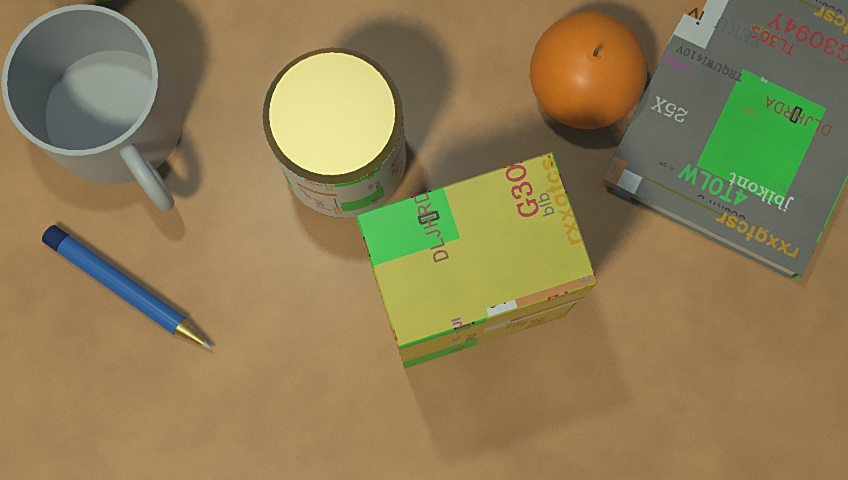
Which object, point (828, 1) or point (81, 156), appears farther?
point (828, 1)

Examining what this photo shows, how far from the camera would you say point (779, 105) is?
0.79m

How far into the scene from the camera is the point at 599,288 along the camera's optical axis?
792 millimetres

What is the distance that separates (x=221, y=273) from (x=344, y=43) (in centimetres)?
16.0

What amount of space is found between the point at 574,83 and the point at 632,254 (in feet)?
0.37

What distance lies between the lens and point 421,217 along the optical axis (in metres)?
0.64

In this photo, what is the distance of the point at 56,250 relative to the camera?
2.586 feet

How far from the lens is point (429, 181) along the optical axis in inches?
31.61

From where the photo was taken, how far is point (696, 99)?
79.0 cm

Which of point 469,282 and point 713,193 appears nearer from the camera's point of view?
point 469,282

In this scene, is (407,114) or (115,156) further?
(407,114)

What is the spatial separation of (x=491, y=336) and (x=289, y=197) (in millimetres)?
152

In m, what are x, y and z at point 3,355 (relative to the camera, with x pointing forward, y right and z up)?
(0.787, -0.249, -0.068)

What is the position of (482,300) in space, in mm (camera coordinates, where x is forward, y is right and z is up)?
(631, 28, -29)

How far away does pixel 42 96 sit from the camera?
0.80 meters

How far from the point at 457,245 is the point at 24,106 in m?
0.29

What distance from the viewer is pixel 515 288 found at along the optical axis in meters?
0.63
